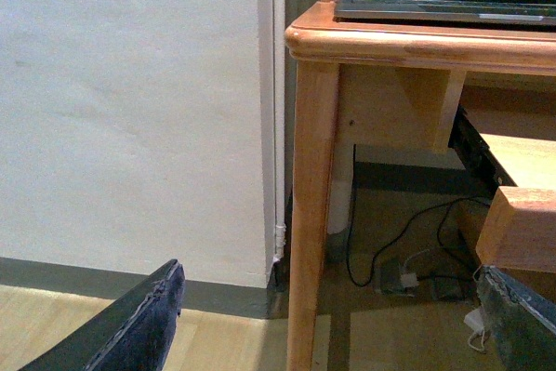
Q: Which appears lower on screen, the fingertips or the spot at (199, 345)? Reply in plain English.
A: In the shot, the spot at (199, 345) appears lower than the fingertips.
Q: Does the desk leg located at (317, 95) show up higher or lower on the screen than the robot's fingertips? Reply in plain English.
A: In the picture, the desk leg located at (317, 95) appears higher than the robot's fingertips.
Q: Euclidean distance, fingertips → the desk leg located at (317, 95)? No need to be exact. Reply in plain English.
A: That's about 26 centimetres.
